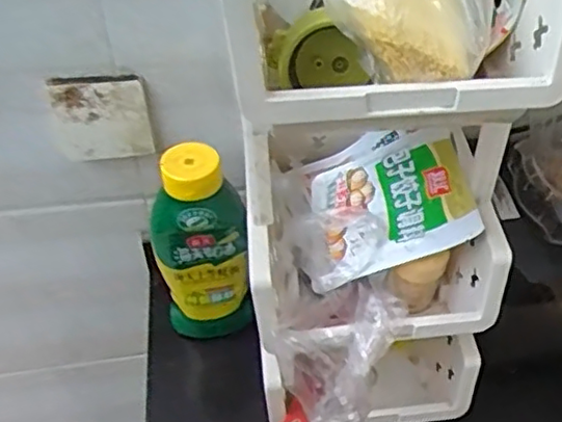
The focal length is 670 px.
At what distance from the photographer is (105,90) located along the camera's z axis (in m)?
0.66

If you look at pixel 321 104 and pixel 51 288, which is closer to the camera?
pixel 321 104

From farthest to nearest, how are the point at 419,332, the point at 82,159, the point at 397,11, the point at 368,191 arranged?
the point at 82,159 → the point at 368,191 → the point at 419,332 → the point at 397,11

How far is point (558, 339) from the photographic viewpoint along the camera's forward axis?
686 mm

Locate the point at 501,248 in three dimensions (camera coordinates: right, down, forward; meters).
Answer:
(0.168, 0.029, 0.495)

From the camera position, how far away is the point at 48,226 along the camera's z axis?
794 millimetres

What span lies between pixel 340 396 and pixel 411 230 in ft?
0.49

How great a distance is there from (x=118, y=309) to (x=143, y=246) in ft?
0.40

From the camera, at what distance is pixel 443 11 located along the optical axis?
36.7 centimetres

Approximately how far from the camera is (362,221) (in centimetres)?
57.0

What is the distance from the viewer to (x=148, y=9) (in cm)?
64.7

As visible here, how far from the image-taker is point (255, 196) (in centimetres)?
51.3

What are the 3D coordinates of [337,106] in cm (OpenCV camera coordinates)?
(3.1, -5.8, 37.0)

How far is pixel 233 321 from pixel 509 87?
47.2 centimetres

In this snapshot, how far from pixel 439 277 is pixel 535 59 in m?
0.24

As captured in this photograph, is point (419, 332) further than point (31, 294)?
No

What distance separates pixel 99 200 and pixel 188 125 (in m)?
0.13

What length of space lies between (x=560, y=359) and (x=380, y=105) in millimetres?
468

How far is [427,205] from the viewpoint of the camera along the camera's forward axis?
1.815 feet

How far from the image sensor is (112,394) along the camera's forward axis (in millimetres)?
1057

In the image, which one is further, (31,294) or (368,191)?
(31,294)

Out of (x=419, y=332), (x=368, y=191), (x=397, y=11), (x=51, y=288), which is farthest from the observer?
(x=51, y=288)

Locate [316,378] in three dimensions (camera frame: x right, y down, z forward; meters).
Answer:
(0.027, 0.126, 0.504)
